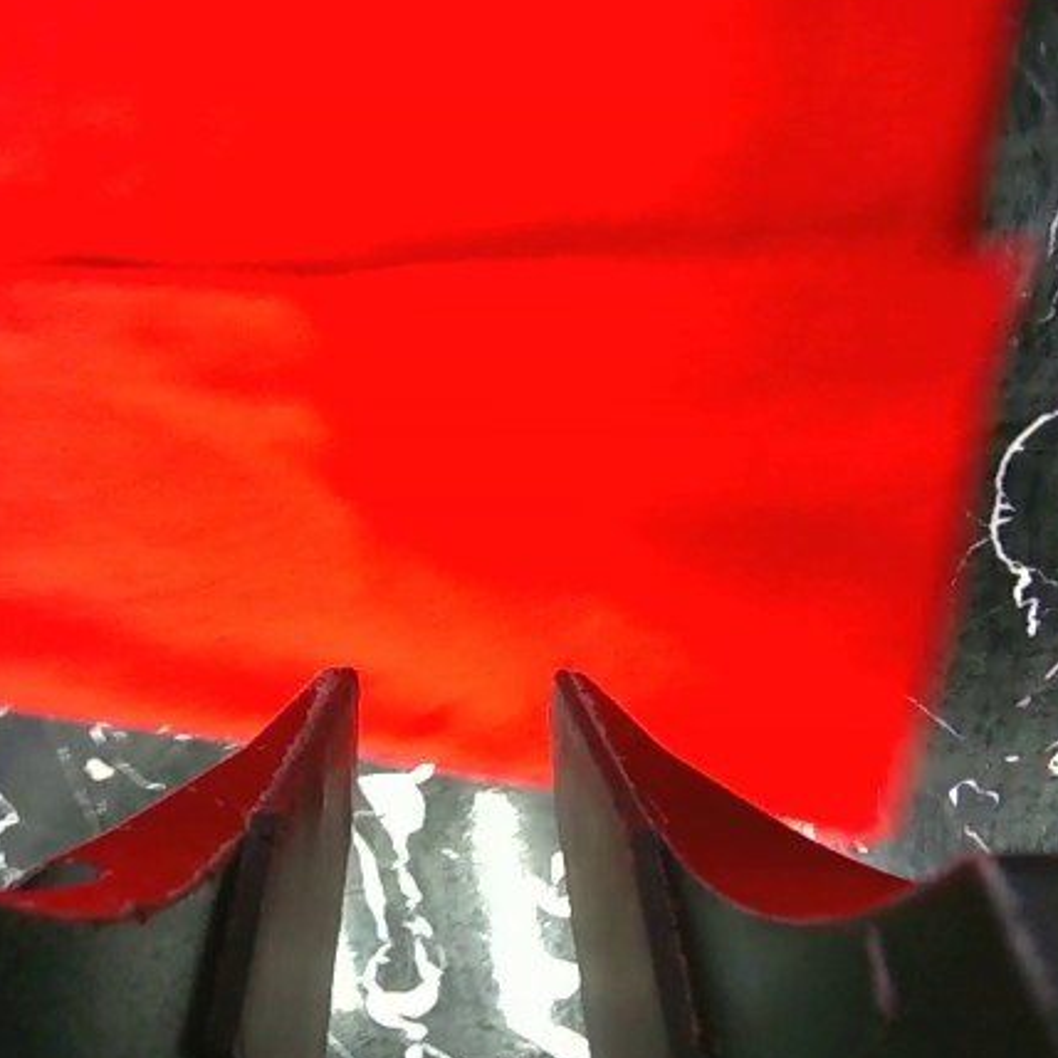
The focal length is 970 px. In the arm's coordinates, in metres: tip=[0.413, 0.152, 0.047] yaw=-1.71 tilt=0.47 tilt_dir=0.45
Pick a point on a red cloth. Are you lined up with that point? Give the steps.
Red cloth: at (554, 322)
Where the gripper would land: (504, 588)
Offset right in the picture ≈ 0.008 m
Offset up in the picture ≈ 0.049 m
Picture right, in the arm's axes = (cos(yaw), sin(yaw)) = (cos(-1.71), sin(-1.71)) = (-0.139, -0.990)
Picture up, in the arm's axes = (-sin(yaw), cos(yaw)) = (0.990, -0.139)
Move = offset right × picture right + offset up × picture up = 0.008 × (-0.139, -0.990) + 0.049 × (0.990, -0.139) = (0.047, -0.015) m
Target = tip + move = (0.413, 0.152) + (0.047, -0.015) = (0.460, 0.137) m
Length of the move = √(0.047² + (-0.015)²) = 0.049 m
Lined up (within 0.02 m)? 0.049 ≥ 0.02, so no
